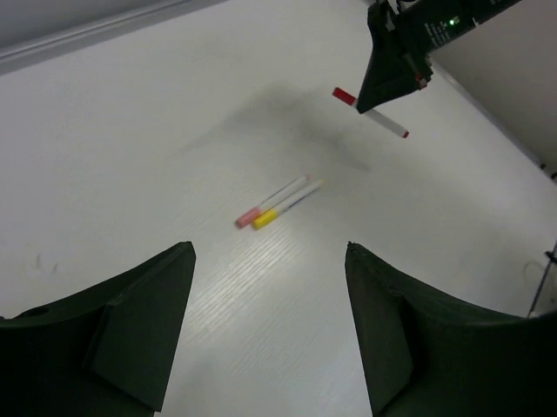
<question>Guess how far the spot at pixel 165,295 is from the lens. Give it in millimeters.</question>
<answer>117 mm</answer>
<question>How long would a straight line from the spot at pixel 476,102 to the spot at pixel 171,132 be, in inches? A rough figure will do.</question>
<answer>24 in</answer>
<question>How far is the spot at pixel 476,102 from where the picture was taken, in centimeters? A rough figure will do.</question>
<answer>70 cm</answer>
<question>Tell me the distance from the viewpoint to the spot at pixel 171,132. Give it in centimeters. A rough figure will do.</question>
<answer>44 cm</answer>
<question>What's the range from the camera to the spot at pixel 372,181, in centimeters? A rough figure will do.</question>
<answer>51 cm</answer>
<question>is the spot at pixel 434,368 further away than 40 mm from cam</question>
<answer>yep</answer>
